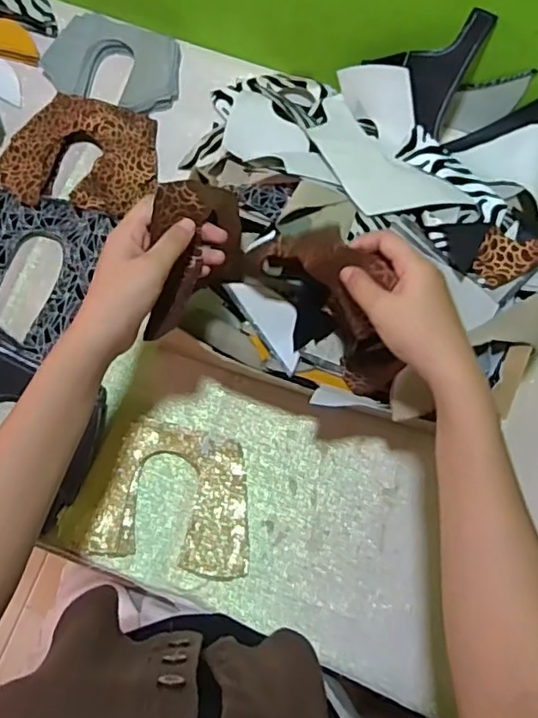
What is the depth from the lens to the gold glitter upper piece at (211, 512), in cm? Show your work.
Opposite edges: (93, 516), (249, 549)
Physical size across the line of sight ~ 15.5 cm
Apparent size = sqrt((249 - 93)**2 + (549 - 516)**2) = 159 px
Focal length ~ 600 px
Depth = focal length * physical size / apparent size = 600 * 15.5 / 159 = 58.5 cm
